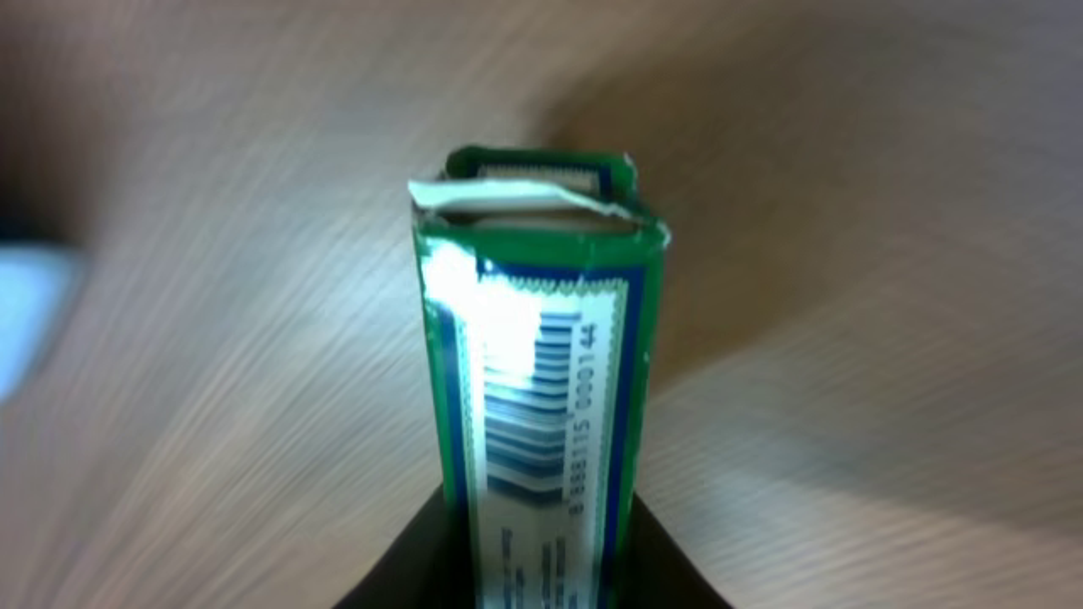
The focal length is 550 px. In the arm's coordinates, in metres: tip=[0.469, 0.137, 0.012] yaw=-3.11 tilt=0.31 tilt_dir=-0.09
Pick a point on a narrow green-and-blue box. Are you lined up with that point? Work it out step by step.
Narrow green-and-blue box: pixel (542, 362)
Going straight down, the gripper lands at: (568, 432)
Gap right in the picture ~ 0.008 m (measured parallel to the ground, though from here the point appears left of the landing spot)
Gap up in the picture ~ 0.042 m
Picture right, in the arm's axes = (cos(yaw), sin(yaw)) = (cos(-3.11), sin(-3.11)) = (-1.000, -0.032)
Picture up, in the arm's axes = (-sin(yaw), cos(yaw)) = (0.032, -1.000)
Move = gap right * picture right + gap up * picture up = 0.008 * (-1.000, -0.032) + 0.042 * (0.032, -1.000) = (-0.007, -0.042) m
Goal = tip + move = (0.469, 0.137) + (-0.007, -0.042) = (0.462, 0.095) m
Distance to move = sqrt((-0.007)**2 + (-0.042)**2) = 0.043 m
Lined up (within 0.02 m)? 0.043 >= 0.02, so no
